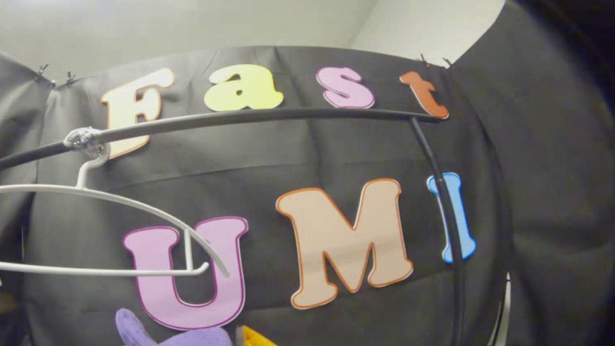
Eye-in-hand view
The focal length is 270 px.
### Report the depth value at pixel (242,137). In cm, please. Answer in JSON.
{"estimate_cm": 68.6}

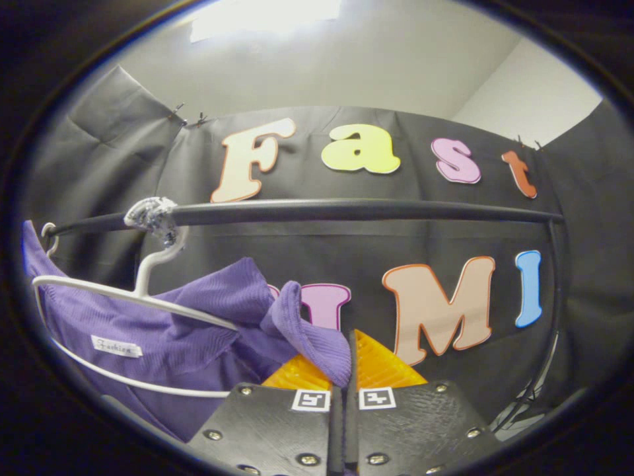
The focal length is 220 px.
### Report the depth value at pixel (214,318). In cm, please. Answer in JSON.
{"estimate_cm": 14.5}

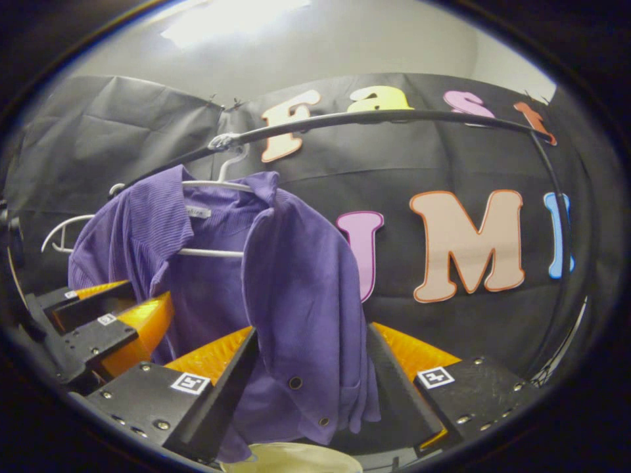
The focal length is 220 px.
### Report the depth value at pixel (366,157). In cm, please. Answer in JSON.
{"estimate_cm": 56.2}

